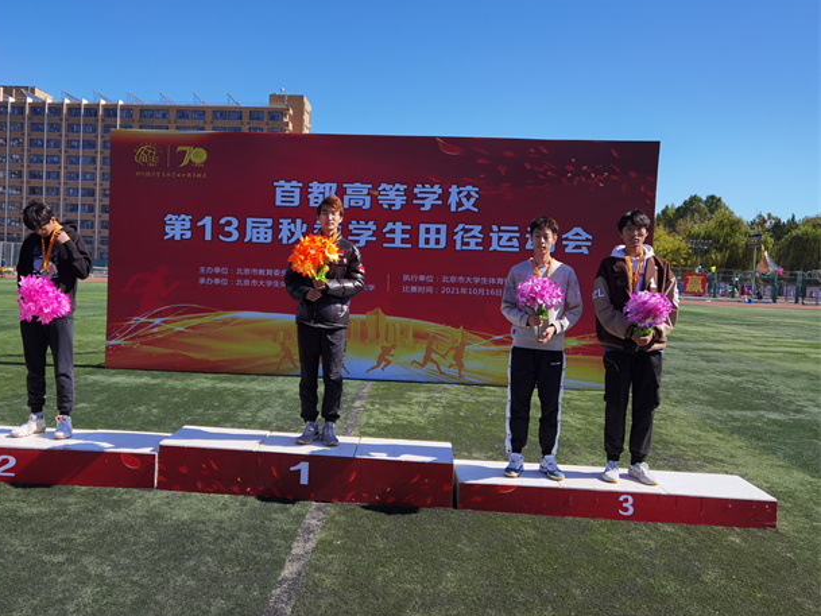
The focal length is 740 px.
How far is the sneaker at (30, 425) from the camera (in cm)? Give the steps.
Edge pixels: (10, 434), (45, 424)
Real size across the line of sight ≈ 27.0 cm
Apparent size = √((45 - 10)² + (434 - 424)²) = 36 px
Distance = focal length · real size / apparent size = 740 · 27.0 / 36 = 555.0 cm
